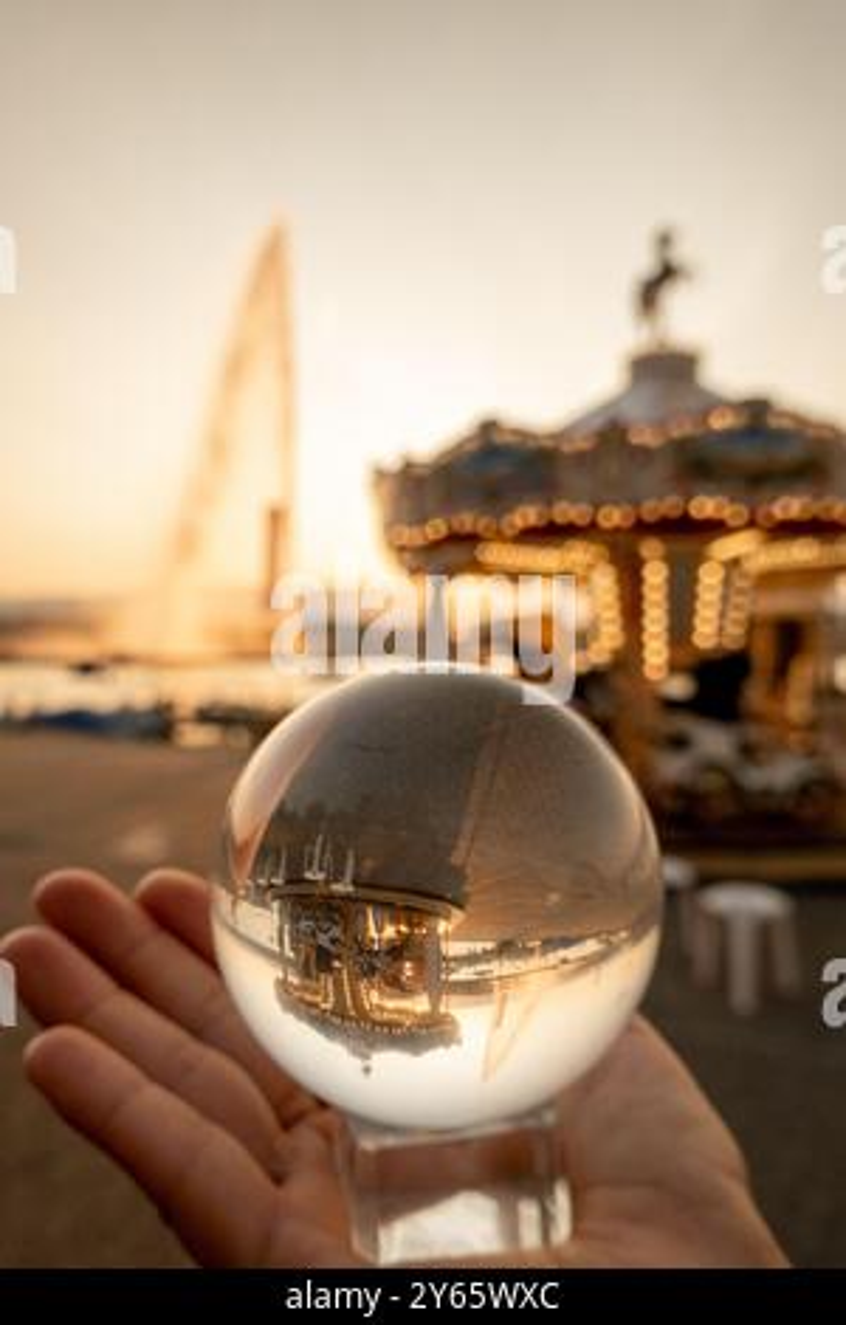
Side to side, the width of the white stool @ x=745, y=943 is about 0.35 meters.
The camera sees the white stool @ x=745, y=943 at a depth of 3.45 meters.
